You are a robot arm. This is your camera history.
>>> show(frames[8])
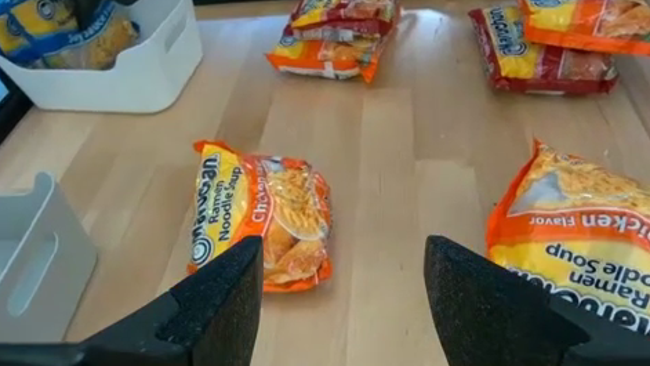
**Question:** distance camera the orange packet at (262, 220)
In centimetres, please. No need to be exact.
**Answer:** Along the camera's viewing axis, the orange packet at (262, 220) is 30 centimetres out.

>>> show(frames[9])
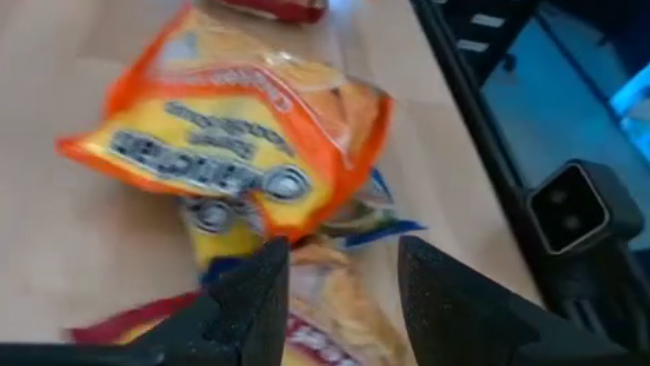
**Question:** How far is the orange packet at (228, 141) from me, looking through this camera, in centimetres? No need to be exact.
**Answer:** Looking through the camera, the orange packet at (228, 141) is about 19 centimetres away.

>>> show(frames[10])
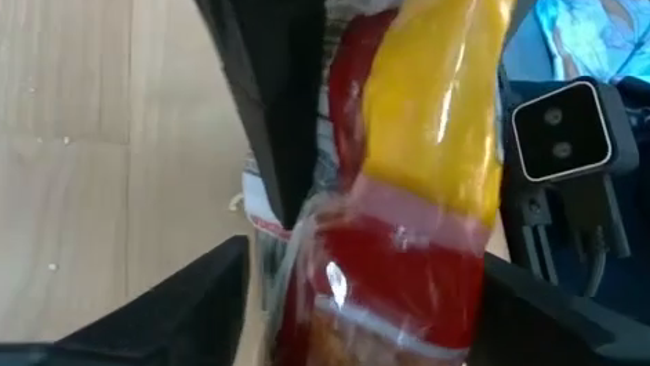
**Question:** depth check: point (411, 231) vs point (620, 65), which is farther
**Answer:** Of point (411, 231) and point (620, 65), the more distant from the viewpoint is point (620, 65).

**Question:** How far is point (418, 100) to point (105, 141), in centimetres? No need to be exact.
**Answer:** Taking depth into account, point (418, 100) and point (105, 141) are 12 centimetres apart.

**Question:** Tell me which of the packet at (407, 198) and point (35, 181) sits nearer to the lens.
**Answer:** Of the packet at (407, 198) and point (35, 181), the shallower in depth is the packet at (407, 198).

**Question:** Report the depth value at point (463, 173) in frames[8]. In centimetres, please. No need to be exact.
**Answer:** The camera is separated from point (463, 173) in frames[8] by 37 centimetres.

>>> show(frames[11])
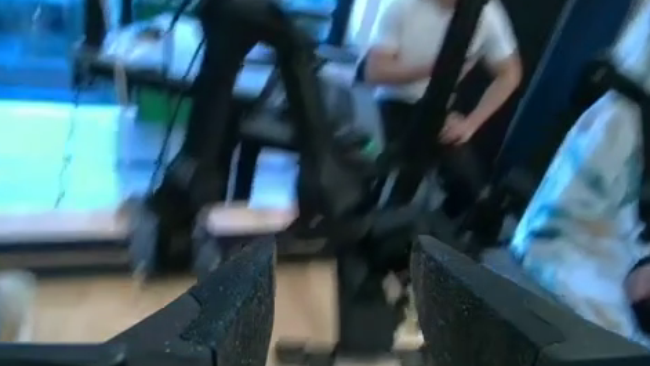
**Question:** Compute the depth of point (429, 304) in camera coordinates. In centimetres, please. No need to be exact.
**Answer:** Point (429, 304) lies at roughly 9 centimetres from the camera.

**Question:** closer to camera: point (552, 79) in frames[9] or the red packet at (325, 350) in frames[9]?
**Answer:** Of the red packet at (325, 350) in frames[9] and point (552, 79) in frames[9], the one nearer the lens is the red packet at (325, 350) in frames[9].

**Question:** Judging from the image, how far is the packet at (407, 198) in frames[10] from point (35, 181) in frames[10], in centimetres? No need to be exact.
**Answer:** The 3D distance between the packet at (407, 198) in frames[10] and point (35, 181) in frames[10] comes to 12 centimetres.

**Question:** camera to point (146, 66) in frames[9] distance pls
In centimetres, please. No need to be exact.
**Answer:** Point (146, 66) in frames[9] is at a depth of 22 centimetres.

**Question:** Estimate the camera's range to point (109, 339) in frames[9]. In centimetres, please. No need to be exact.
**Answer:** The distance from the camera to point (109, 339) in frames[9] is 15 centimetres.

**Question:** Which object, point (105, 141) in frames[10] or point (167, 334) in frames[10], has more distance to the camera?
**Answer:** Of point (105, 141) in frames[10] and point (167, 334) in frames[10], the one sitting further away is point (105, 141) in frames[10].

